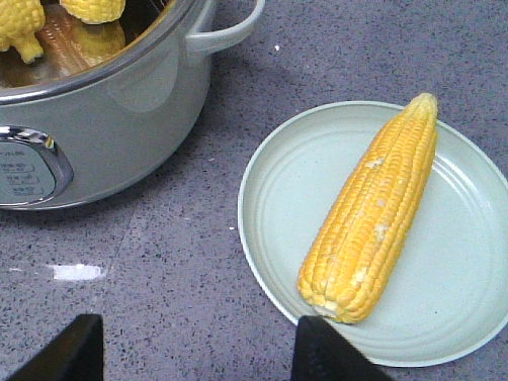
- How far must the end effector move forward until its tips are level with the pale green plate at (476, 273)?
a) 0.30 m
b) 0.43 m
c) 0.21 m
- c
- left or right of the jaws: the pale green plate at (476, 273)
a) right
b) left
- a
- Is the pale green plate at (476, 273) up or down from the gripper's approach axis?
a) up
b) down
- b
